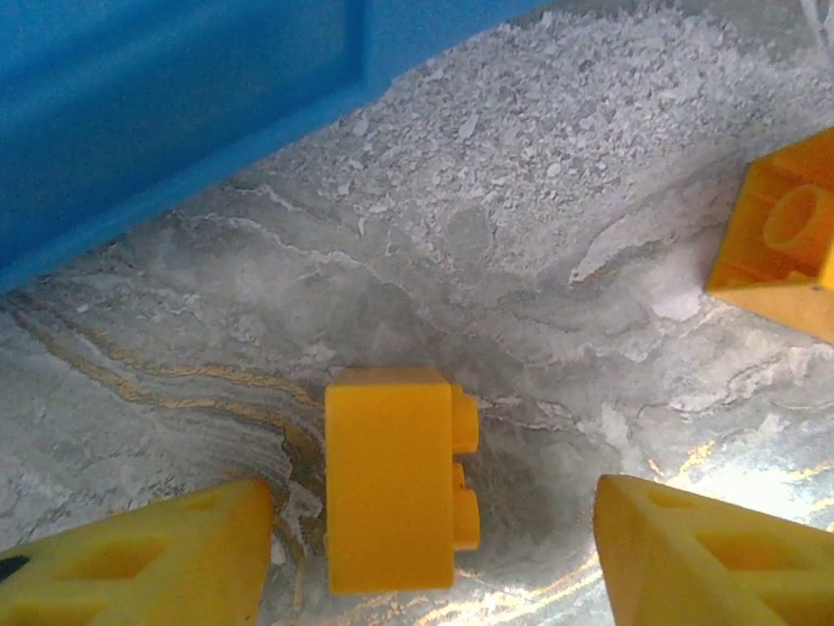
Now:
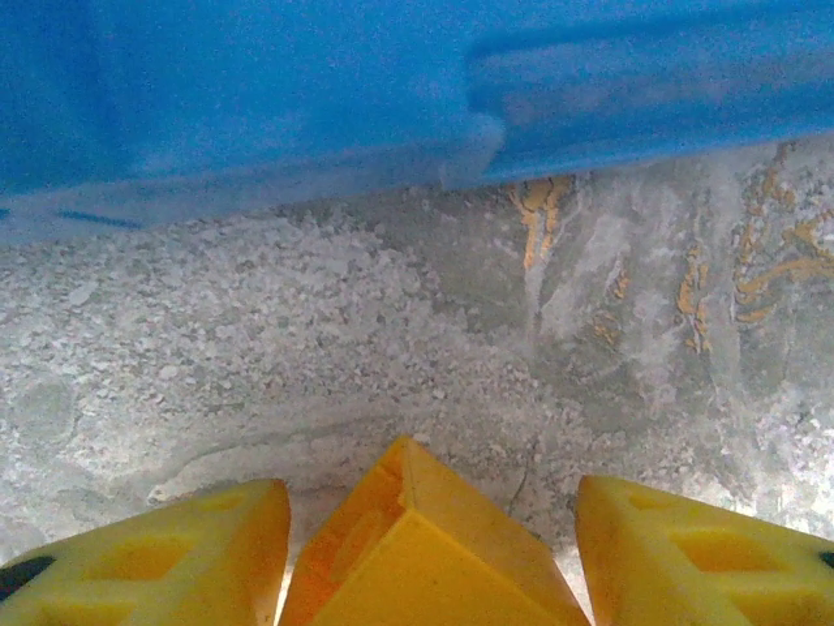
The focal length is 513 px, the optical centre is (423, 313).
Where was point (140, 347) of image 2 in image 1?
[526, 156]
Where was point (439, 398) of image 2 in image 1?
[769, 124]
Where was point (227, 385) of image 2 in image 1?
[602, 165]
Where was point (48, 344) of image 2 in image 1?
[455, 177]
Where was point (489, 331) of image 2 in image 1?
[789, 57]
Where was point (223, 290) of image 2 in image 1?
[575, 89]
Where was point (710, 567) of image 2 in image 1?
on the gripper
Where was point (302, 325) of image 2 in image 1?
[644, 98]
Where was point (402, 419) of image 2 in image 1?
[746, 151]
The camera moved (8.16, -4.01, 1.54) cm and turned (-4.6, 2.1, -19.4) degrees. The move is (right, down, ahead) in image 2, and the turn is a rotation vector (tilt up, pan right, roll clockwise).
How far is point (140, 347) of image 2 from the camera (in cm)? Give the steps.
Same point in image 1: (526, 156)
Lens distortion: small
Corrected for the turn = (526, 156) rotated by (4.6, -2.1, 19.4) degrees = (563, 153)
Shift in x = 563 − 140 = 423 px
Pixels from centre = 563 − 423 = 140 px
Depth = (focal length × move right − pixels from centre × move ahead) / shift = (513 × 8.16 − 140 × 1.54) / 423 = (4186.08 − 215.6) / 423 = 3970.48 / 423 = 9.4 cm
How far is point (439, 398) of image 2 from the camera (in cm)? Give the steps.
Same point in image 1: (769, 124)
Lens distortion: small
Corrected for the turn = (769, 124) rotated by (4.6, -2.1, 19.4) degrees = (800, 206)
Shift in x = 800 − 439 = 361 px
Pixels from centre = 800 − 423 = 377 px
Depth = (focal length × move right − pixels from centre × move ahead) / shift = (513 × 8.16 − 377 × 1.54) / 361 = (4186.08 − 580.58) / 361 = 3605.5 / 361 = 10.0 cm
